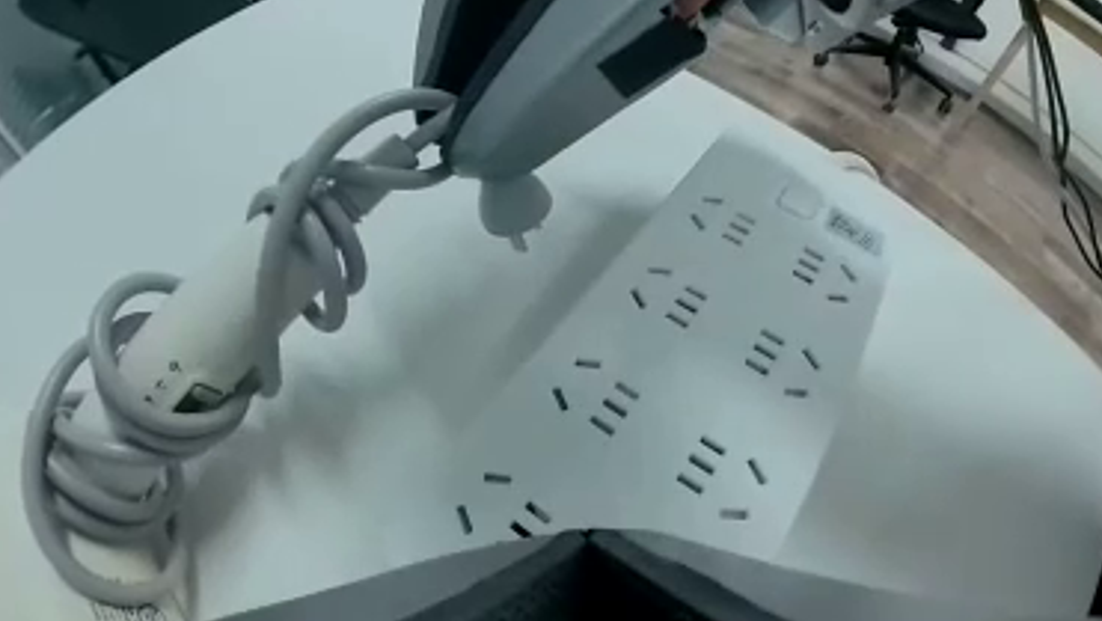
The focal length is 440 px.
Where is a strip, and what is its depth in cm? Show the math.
Position in the image: (711, 358)
Edge pixels: (575, 306), (804, 504)
Apparent size = √((804 - 575)² + (504 - 306)²) = 303 px
Actual size ≈ 9.0 cm
Distance = focal length × actual size / apparent size = 440 × 9.0 / 303 = 13.1 cm
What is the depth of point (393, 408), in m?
0.16
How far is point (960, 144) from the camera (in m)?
1.49
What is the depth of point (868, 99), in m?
1.60
